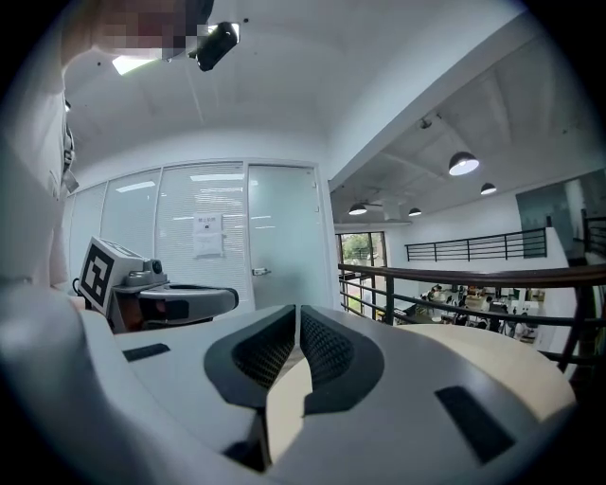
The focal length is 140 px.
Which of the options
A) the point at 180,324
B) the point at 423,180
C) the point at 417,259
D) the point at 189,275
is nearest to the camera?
the point at 180,324

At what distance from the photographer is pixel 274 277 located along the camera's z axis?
5.350 feet

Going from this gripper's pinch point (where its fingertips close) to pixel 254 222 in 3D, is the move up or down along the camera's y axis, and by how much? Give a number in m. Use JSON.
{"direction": "up", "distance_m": 0.246}

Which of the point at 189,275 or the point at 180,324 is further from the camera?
the point at 189,275

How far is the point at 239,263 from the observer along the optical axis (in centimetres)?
149.5

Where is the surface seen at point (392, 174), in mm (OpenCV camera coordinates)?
(2963, -2097, 4001)

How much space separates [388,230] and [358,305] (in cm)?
369.4

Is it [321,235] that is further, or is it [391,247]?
[391,247]

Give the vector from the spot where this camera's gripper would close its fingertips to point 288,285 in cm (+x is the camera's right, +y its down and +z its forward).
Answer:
(-15.8, 51.2, 156.0)

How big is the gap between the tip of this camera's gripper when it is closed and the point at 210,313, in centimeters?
9.6

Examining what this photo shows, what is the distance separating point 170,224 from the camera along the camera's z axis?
1.292 metres

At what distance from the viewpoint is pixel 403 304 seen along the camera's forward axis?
5.310 m

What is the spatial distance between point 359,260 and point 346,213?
2.369 metres

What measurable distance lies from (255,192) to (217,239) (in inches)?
27.47

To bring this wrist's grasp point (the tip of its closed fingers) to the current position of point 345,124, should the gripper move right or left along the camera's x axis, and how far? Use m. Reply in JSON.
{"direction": "right", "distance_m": 0.517}

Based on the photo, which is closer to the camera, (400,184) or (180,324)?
(180,324)

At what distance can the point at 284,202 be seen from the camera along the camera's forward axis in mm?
1734

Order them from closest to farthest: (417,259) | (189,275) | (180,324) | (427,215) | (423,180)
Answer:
(180,324) < (189,275) < (423,180) < (427,215) < (417,259)

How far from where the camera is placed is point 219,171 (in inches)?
58.83

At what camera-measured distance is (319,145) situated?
6.188ft

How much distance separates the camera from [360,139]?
121.1 cm

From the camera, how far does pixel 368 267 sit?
140.2 centimetres

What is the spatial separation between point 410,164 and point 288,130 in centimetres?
363.0

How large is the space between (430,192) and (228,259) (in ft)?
23.203

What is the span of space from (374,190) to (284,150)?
420.8cm

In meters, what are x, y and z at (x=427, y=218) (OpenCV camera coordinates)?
(5.463, -0.887, 5.019)

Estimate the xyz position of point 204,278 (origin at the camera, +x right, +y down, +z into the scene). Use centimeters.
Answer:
(-108.0, 44.5, 136.7)
